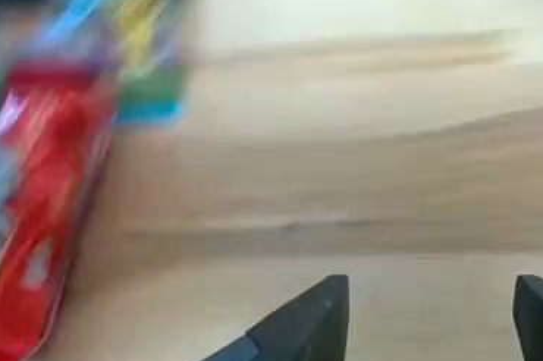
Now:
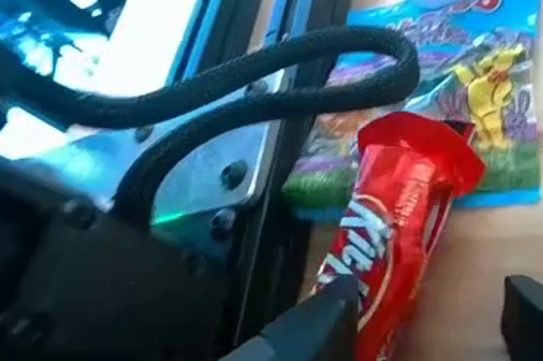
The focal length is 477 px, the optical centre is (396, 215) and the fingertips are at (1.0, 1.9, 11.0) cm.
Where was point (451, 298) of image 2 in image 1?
[111, 195]
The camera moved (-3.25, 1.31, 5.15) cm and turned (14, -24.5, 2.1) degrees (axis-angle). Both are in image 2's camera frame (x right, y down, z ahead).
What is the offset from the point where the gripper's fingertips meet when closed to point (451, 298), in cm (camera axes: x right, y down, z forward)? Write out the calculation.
In image 1: (111, 195)
Lens distortion: small
Corrected for the turn = (111, 195) rotated by (-14, 24.5, -2.1) degrees = (342, 315)
Shift in x = 342 - 451 = -109 px
Pixels from centre = 342 - 396 = -54 px
Depth = (focal length * move right - pixels from centre * move ahead) / shift = (477 * (-3.25) - (-54) * 5.15) / (-109) = (-1550.25 - (-278.1)) / (-109) = -1272.15 / (-109) = 11.7 cm
Right of the camera = (x - centre x) * depth / focal length = (451 - 396) * 11.7 / 477 = 1.3 cm
Down from the camera = (y - centre y) * depth / focal length = (298 - 215) * 11.7 / 477 = 2.0 cm
From the fingertips = (right, down, depth) - fingertips = (1.3, 2.0, 11.7) - (1.0, 1.9, 11.0) = (0.3, 0.1, 0.7) cm
If I closed now, would that point be between the fingertips? maybe
